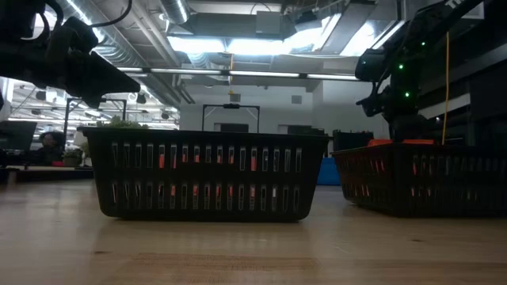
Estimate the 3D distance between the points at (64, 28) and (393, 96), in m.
0.589
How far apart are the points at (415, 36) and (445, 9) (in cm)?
6.6
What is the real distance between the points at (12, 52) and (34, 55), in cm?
2.5
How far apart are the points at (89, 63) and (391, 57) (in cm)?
57.2
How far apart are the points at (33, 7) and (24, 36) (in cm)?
4.8
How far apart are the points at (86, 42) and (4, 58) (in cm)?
11.1
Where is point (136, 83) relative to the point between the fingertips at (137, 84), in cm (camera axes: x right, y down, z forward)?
0.2, 0.0, -0.6
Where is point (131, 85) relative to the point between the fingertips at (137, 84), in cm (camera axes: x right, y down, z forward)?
-0.5, 0.5, -1.1
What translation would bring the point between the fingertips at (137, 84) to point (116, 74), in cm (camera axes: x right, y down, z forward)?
-2.2, -1.0, -2.2
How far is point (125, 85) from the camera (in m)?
0.412
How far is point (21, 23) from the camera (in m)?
0.368
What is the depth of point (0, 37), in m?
0.357
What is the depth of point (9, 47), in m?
0.354
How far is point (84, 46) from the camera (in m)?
0.427
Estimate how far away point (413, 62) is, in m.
0.521
